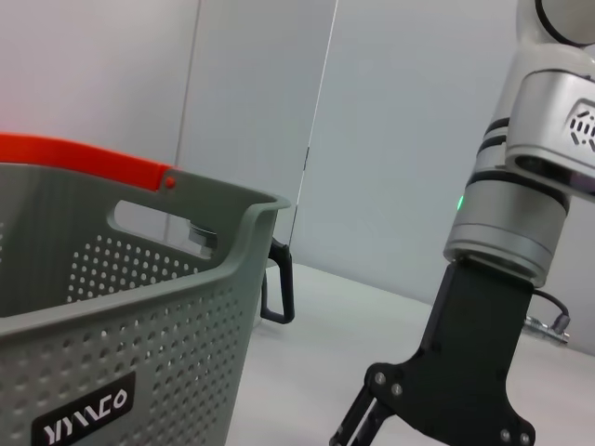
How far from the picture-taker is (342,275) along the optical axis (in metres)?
1.02

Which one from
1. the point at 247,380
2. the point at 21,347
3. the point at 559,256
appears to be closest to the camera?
the point at 21,347

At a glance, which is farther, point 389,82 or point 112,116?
point 389,82

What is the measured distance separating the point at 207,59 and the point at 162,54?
83 millimetres

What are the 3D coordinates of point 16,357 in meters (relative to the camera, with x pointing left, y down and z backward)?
(0.103, 0.049, -0.214)

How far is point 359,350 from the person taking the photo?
2.222 ft

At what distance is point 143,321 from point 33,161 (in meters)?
0.27

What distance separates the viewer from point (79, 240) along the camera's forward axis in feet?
1.61

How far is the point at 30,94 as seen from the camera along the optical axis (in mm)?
495

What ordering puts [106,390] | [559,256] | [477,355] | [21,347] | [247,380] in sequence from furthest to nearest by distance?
[559,256] > [247,380] > [477,355] > [106,390] > [21,347]

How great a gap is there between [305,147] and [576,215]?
0.45 meters

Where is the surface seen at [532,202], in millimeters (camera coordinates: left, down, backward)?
(-131, -13, -310)

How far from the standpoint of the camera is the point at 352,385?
1.908 feet

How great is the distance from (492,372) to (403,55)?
72.0 centimetres

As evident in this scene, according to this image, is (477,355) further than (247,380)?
No

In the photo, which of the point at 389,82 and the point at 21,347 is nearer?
the point at 21,347

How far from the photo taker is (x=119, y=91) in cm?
58.0

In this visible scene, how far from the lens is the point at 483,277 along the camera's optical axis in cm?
31.9

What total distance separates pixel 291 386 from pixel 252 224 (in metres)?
0.27

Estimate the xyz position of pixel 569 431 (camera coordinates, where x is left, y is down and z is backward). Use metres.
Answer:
(-0.277, 0.205, -0.570)

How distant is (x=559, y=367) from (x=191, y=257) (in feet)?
1.80

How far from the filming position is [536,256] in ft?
1.01

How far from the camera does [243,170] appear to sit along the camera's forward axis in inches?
32.92
